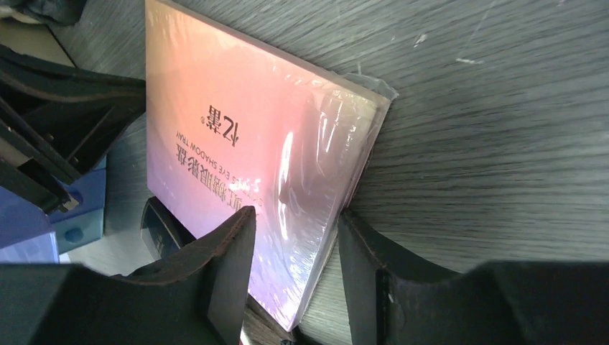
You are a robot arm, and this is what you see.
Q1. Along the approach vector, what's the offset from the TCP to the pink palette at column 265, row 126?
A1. Roughly 34 millimetres

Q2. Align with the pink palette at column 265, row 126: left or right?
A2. Left

